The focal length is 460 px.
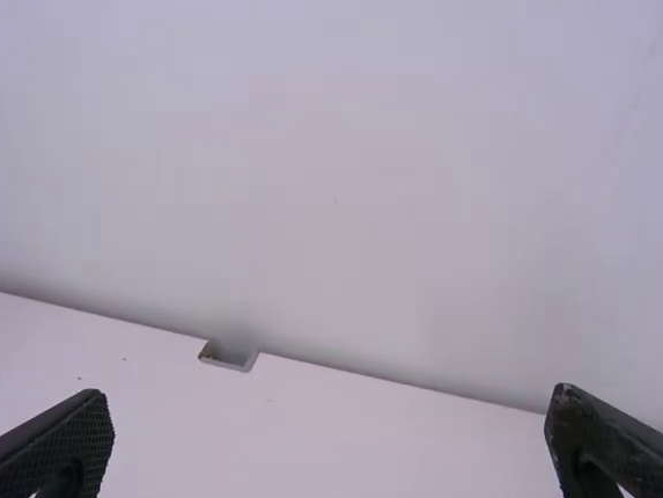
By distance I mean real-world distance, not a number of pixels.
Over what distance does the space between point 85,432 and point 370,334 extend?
1.394 feet

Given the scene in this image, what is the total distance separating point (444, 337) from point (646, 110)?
264mm

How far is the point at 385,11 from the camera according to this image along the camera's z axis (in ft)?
1.090

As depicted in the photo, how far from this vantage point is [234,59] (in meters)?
0.380

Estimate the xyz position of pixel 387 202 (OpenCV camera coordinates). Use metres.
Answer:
(0.050, -0.042, 0.409)

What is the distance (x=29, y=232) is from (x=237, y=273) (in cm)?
28.6

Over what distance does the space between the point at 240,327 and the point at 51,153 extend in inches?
11.18

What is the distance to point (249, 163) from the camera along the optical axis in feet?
1.396

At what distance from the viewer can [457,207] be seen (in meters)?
0.393

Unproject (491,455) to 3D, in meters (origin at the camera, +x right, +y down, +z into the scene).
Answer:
(0.150, 0.195, 0.429)

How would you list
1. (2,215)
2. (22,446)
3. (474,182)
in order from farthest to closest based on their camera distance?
1. (2,215)
2. (474,182)
3. (22,446)

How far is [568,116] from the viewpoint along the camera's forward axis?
335 millimetres

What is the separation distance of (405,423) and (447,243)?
0.186 metres

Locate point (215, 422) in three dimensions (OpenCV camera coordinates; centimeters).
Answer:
(-11.6, 17.3, 45.2)

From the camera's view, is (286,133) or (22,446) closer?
(22,446)

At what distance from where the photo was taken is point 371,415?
0.462 m

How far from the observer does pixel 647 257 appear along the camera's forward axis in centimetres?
37.2

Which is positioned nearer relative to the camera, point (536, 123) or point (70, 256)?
point (536, 123)

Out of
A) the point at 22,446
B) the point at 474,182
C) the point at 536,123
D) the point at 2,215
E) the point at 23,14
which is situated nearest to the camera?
the point at 22,446

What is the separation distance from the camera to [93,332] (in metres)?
0.545

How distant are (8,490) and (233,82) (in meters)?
0.372

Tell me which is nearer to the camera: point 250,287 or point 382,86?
point 382,86

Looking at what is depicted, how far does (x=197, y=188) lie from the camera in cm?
45.6
